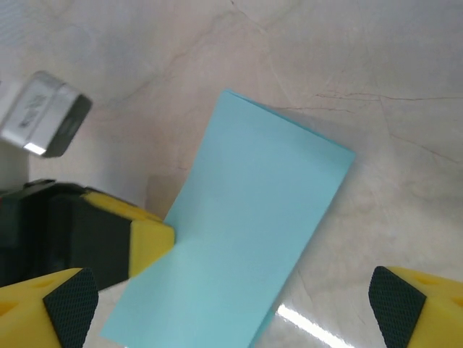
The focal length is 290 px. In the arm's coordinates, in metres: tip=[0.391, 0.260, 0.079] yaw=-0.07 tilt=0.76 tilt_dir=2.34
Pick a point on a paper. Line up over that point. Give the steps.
Paper: pixel (264, 180)
Spot straight below the gripper: (308, 243)
Gap right in the picture ≈ -0.025 m
Gap up in the picture ≈ 0.033 m
Picture right, in the arm's axes = (cos(yaw), sin(yaw)) = (cos(-0.07), sin(-0.07)) = (0.998, -0.070)
Picture up, in the arm's axes = (-sin(yaw), cos(yaw)) = (0.070, 0.998)
Move = gap right × picture right + gap up × picture up = -0.025 × (0.998, -0.070) + 0.033 × (0.070, 0.998) = (-0.023, 0.035) m
Target = tip + move = (0.391, 0.260) + (-0.023, 0.035) = (0.368, 0.295) m
Distance to move = √((-0.023)² + 0.035²) = 0.042 m
Already lined up (within 0.02 m)? 0.042 ≥ 0.02, so no
